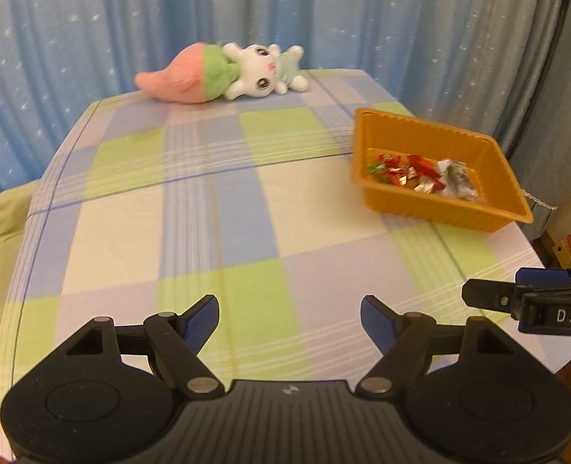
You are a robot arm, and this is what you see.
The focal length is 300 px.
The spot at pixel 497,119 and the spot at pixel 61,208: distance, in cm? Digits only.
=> 155.6
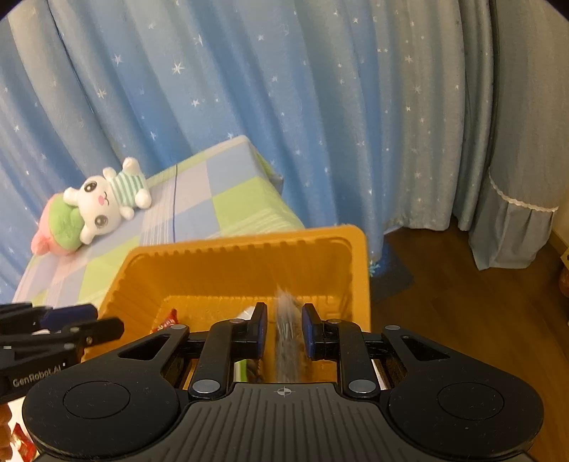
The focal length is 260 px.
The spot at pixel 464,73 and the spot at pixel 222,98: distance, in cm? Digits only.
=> 80.5
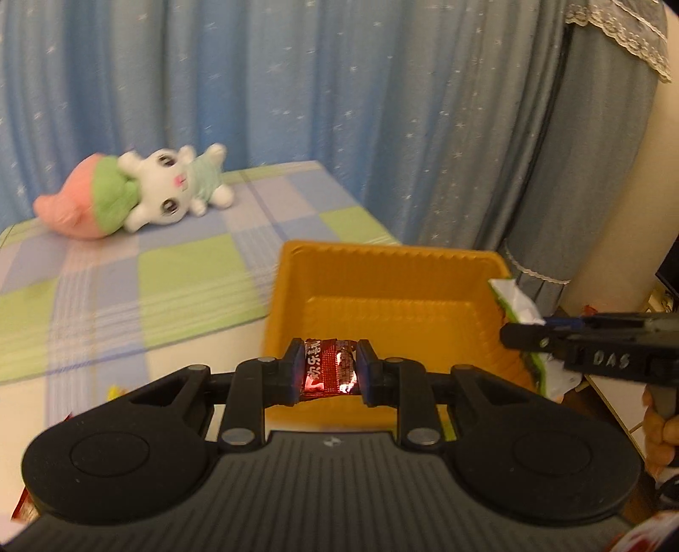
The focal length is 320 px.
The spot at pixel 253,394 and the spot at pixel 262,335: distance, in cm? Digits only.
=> 26.6
